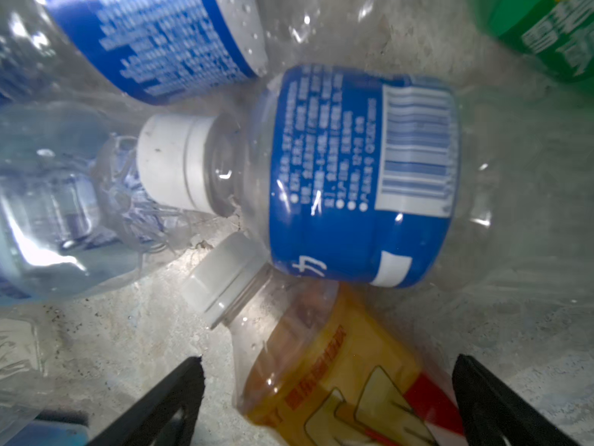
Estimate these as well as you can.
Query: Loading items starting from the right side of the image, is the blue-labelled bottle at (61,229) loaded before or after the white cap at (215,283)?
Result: after
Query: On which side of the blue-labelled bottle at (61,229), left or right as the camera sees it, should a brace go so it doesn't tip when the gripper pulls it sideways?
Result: right
